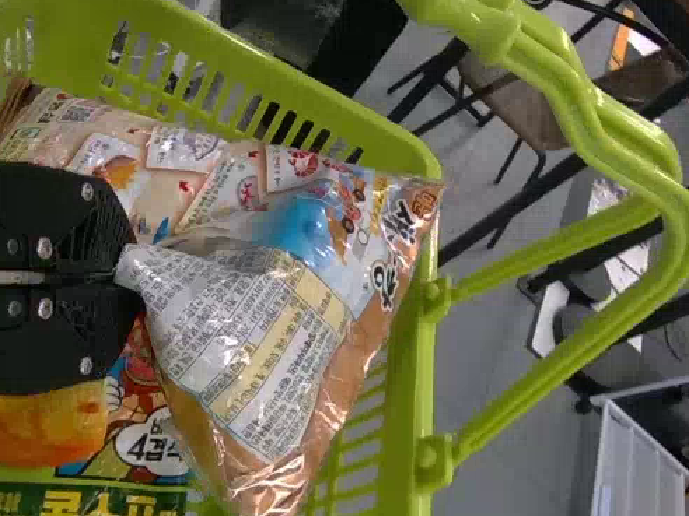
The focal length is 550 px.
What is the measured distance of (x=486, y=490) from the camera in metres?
1.426

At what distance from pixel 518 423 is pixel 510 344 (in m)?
0.262

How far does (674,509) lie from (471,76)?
1.406 meters

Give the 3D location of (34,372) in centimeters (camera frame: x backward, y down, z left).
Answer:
(-12.4, 2.7, 7.2)

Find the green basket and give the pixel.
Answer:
[404,502]

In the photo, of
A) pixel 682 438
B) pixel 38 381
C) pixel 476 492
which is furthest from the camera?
pixel 682 438

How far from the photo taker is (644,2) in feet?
2.826

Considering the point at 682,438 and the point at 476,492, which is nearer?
the point at 476,492

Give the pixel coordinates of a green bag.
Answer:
(41, 508)

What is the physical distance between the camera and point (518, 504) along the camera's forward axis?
1.456 meters

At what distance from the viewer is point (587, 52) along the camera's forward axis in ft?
11.098

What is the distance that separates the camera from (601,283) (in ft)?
7.013

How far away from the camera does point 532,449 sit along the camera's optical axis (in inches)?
62.44

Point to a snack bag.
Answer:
[258, 364]

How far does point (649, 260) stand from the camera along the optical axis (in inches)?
100.38

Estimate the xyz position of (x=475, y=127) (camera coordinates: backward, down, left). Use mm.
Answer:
(-2260, -526, -526)

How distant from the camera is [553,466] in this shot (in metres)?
1.593

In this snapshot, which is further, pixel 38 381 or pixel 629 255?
pixel 629 255

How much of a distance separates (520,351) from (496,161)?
80.8 centimetres

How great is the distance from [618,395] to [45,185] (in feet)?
6.245
